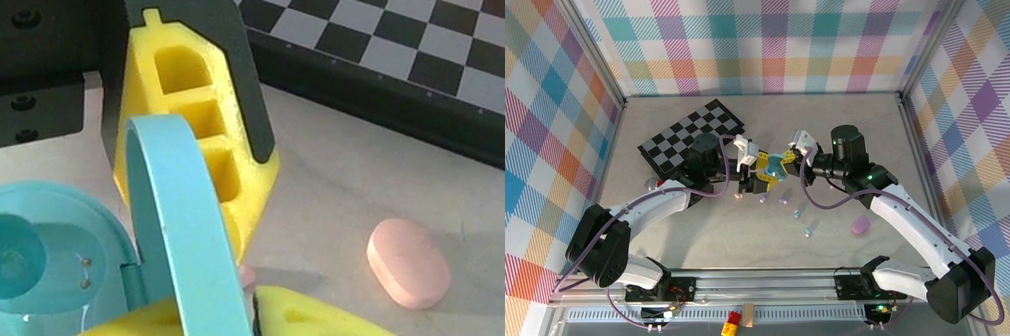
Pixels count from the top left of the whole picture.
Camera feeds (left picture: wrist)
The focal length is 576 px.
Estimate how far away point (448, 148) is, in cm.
46.1
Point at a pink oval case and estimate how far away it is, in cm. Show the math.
Position in the image: (407, 263)
Edge pixels: (379, 222), (434, 304)
Apparent size = sqrt((434 - 379)^2 + (304 - 222)^2) = 99 px
Physical size: about 6.1 cm
Depth = focal length * physical size / apparent size = 576 * 6.1 / 99 = 35.5 cm
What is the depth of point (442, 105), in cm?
44.2
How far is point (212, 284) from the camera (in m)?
0.067
